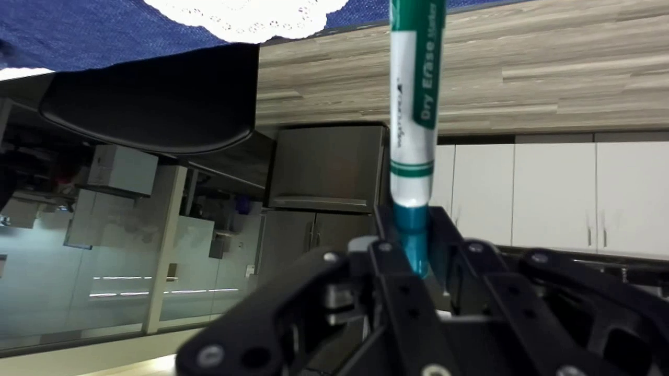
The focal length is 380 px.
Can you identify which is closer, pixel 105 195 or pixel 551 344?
pixel 551 344

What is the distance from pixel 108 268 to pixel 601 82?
16.381ft

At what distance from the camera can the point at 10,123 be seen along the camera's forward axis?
393.7cm

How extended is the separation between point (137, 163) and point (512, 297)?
490.3cm

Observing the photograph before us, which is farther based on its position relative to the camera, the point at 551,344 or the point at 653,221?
the point at 653,221

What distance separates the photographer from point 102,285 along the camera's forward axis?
4.458m

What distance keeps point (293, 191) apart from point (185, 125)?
232.4 centimetres

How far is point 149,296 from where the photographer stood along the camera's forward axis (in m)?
4.628

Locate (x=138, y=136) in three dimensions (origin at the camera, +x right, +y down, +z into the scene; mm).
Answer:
(-432, -115, 835)

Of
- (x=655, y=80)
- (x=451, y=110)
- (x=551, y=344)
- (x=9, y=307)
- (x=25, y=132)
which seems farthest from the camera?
(x=25, y=132)

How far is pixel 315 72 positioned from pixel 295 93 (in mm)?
378

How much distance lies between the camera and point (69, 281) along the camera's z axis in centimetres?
428.5

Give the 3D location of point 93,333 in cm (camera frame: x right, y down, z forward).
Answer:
(-271.6, 161.9, 428.0)

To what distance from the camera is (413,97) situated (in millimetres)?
130

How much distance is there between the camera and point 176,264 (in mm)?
4935

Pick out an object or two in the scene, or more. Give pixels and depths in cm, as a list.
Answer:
- marker (416, 105): 13.1 cm

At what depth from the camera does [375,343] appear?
88 millimetres

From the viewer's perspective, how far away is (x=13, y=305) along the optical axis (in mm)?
3820
